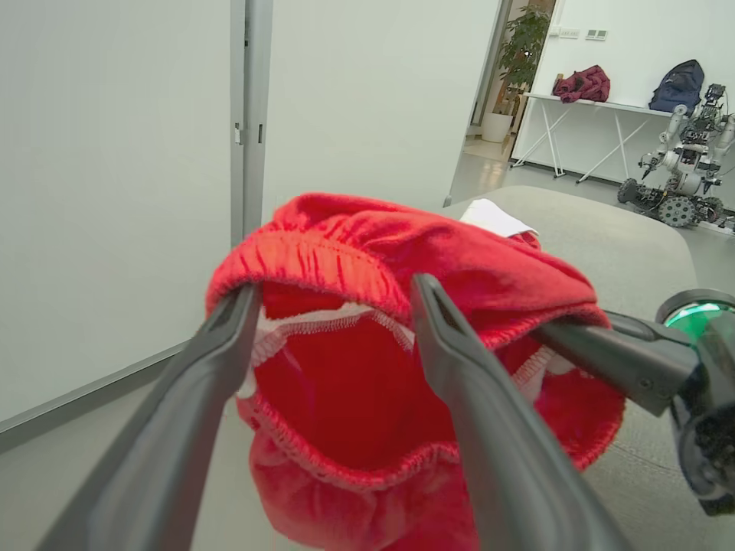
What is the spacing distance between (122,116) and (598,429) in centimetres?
61.5

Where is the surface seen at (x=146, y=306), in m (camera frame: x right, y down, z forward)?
(-0.393, 0.056, 0.628)

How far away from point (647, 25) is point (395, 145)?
3496 mm

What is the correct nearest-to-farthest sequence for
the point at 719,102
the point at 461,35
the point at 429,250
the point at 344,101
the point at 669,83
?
the point at 429,250
the point at 344,101
the point at 461,35
the point at 719,102
the point at 669,83

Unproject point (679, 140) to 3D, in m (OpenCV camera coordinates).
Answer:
(2.348, -1.020, 2.938)

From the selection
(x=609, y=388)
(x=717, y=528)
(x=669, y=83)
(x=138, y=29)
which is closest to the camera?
(x=609, y=388)

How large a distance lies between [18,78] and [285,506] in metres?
0.544

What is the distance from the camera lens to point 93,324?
559mm

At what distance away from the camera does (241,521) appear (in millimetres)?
529

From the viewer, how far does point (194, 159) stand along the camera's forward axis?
1.967ft

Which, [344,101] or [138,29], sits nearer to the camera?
[138,29]

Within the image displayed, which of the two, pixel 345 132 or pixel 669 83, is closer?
pixel 345 132

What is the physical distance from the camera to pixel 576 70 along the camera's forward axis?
358.2cm

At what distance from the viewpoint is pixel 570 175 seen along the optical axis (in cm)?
388.4

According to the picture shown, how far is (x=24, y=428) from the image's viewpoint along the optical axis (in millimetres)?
563

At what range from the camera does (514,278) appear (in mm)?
133

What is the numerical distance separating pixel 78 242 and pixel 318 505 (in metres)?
0.555

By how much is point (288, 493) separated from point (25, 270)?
1.787 feet

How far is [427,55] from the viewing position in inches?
40.45

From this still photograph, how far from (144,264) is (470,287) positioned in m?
0.623

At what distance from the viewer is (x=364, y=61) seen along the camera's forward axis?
83.7 cm

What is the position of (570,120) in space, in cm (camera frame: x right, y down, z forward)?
(194.9, -150.0, 372.5)

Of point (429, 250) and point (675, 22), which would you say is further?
point (675, 22)
